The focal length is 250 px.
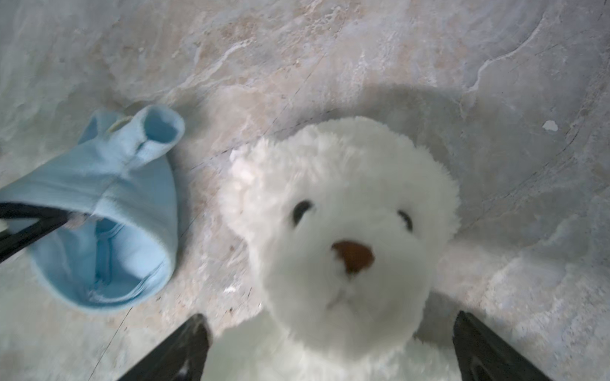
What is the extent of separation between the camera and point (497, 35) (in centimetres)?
17.1

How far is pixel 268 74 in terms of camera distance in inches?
9.49

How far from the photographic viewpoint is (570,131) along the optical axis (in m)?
0.15

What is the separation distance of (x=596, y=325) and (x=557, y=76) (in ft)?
0.50

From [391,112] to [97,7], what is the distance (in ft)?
1.33

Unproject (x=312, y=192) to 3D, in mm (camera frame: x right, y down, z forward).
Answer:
(5, 1, 118)

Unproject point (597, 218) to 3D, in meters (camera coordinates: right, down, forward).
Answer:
(0.184, 0.017, 0.138)

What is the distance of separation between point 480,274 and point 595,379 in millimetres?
78

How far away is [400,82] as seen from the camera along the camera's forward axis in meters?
0.19

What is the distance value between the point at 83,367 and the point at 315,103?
13.30 inches

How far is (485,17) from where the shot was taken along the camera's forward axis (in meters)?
0.17

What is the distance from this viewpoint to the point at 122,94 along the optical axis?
0.31 meters

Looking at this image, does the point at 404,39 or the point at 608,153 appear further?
the point at 404,39

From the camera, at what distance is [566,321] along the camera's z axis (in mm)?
139

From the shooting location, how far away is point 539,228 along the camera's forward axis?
0.489 ft

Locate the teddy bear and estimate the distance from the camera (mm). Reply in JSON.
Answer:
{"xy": [345, 236], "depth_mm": 96}

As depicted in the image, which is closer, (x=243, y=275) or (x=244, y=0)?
(x=243, y=275)

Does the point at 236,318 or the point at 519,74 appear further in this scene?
the point at 236,318
